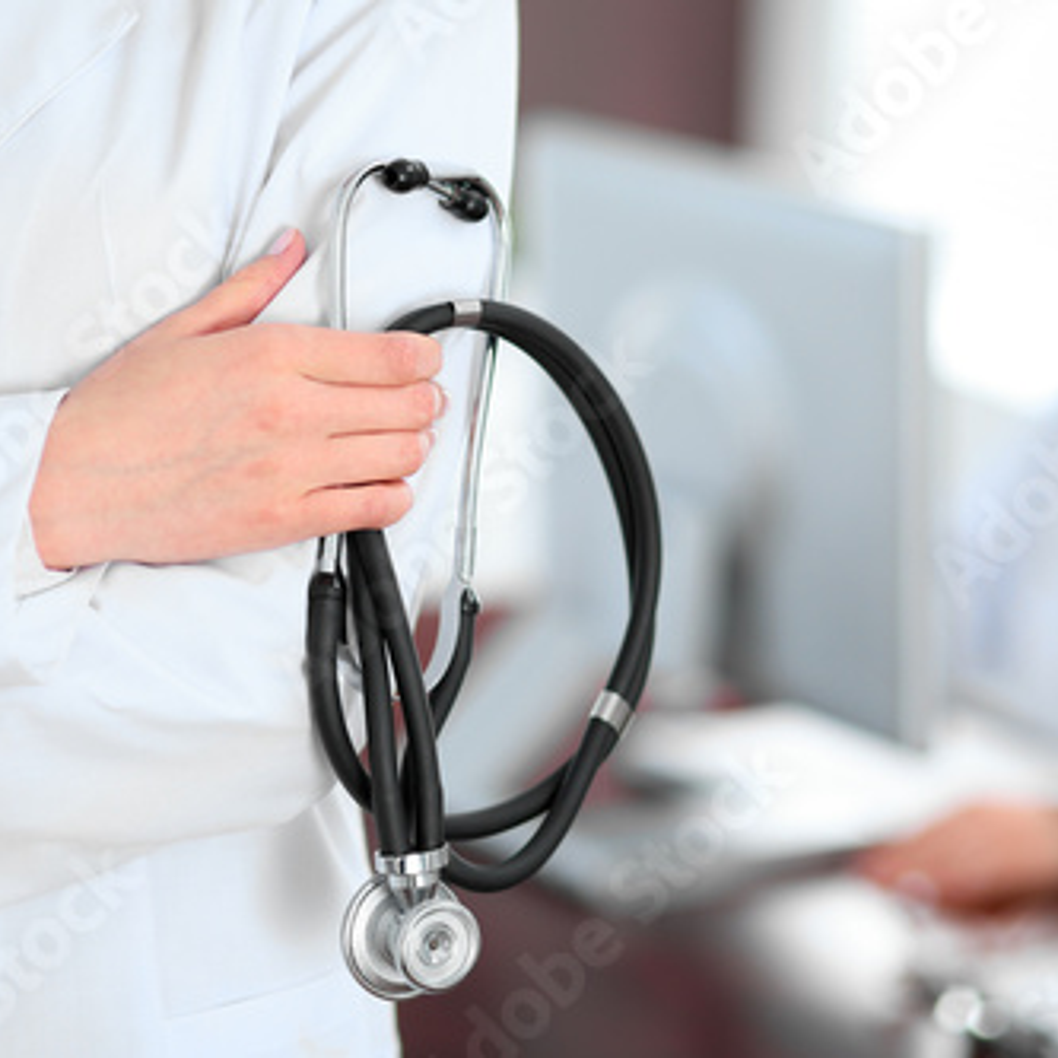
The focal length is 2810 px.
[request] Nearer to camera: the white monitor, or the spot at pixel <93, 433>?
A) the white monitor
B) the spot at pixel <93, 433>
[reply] B) the spot at pixel <93, 433>
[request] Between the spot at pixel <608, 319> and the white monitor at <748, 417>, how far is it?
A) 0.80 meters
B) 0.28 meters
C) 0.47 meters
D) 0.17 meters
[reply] D) 0.17 meters
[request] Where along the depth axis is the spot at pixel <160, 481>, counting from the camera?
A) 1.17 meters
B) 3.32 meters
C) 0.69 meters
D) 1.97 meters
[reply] A) 1.17 meters
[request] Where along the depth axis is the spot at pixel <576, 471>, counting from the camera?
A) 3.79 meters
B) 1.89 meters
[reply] B) 1.89 meters
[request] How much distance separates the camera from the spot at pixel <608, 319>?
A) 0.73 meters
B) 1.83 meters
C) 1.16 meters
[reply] B) 1.83 meters
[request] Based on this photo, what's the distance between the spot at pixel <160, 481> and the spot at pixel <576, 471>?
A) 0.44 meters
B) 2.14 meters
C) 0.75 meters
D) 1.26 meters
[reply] C) 0.75 meters
